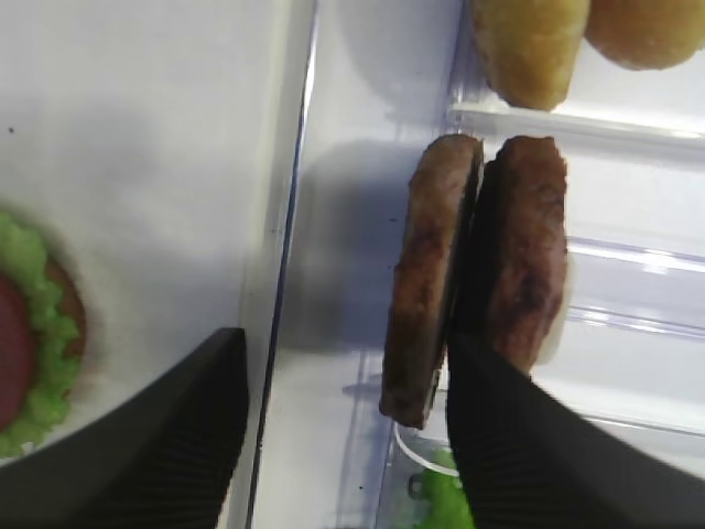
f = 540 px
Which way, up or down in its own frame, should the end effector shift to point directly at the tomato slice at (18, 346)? down
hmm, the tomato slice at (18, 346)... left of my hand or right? left
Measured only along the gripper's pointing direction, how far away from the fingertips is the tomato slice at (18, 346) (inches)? 3.1
